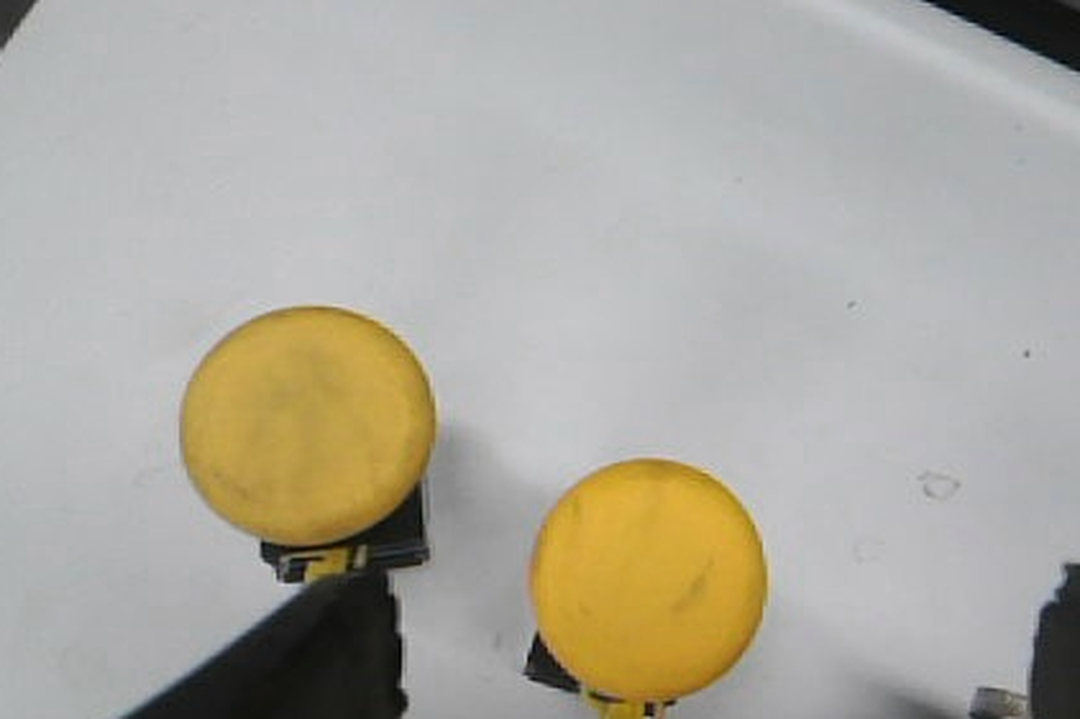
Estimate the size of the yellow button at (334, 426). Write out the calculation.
Physical size ≈ 3.7 cm
Endpoints: (182, 426), (436, 426)
Apparent size = 436 − 182 = 254 px
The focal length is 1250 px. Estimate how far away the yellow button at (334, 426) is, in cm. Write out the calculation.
Depth = focal length × physical size / apparent size = 1250 × 3.7 / 254 = 18.2 cm
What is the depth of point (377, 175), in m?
0.29
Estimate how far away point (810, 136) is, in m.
0.31
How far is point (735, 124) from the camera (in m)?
0.30
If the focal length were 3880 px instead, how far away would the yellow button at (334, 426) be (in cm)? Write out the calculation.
Depth = focal length × physical size / apparent size = 3880 × 3.7 / 254 = 56.5 cm
